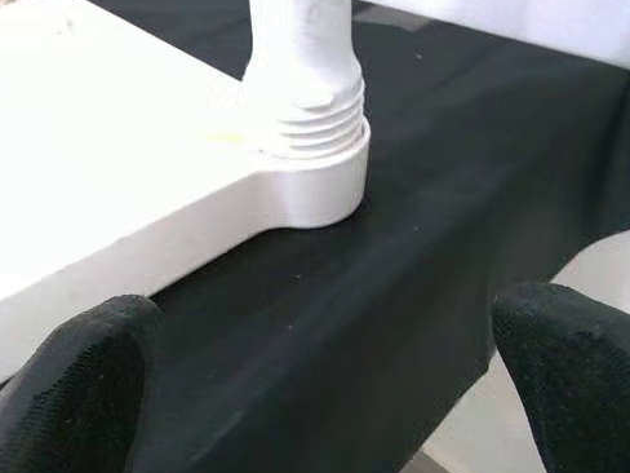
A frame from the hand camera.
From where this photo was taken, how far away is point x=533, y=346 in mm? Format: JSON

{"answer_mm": 88}

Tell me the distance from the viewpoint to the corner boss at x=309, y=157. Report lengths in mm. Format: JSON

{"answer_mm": 261}

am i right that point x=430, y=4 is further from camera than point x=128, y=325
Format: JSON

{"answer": true}

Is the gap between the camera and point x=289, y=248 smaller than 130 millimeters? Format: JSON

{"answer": false}

